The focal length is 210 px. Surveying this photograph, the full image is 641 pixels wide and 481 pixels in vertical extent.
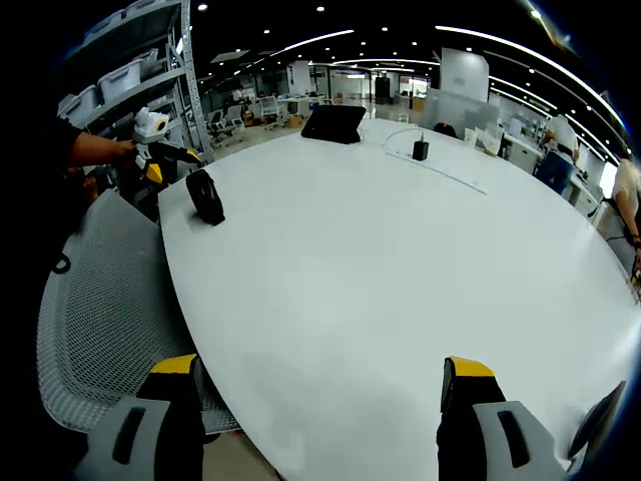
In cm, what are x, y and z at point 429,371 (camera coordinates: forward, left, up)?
(15.9, -10.0, -11.0)

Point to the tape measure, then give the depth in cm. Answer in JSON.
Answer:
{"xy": [204, 194], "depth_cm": 32.1}

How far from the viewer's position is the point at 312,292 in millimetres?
232

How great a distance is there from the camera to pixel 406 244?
27.7 cm

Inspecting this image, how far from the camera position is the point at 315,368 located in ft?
0.564

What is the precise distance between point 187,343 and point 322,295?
17.9 centimetres

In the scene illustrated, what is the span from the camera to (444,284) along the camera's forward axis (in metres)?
0.226

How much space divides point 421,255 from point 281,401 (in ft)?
0.778

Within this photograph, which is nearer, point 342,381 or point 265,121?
point 342,381

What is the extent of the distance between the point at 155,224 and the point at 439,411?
58.7 centimetres

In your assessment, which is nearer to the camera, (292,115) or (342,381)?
(342,381)

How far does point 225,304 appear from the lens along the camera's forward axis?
22.3 cm

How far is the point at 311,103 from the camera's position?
12.688 ft

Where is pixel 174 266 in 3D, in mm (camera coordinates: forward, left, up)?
(272, 231, -19)

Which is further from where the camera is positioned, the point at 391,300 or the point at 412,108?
the point at 412,108

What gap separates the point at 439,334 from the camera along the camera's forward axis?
18.4 centimetres

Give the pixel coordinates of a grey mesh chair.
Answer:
(110, 311)

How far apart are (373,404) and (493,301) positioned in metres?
0.194

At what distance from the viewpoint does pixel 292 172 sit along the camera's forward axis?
1.495ft
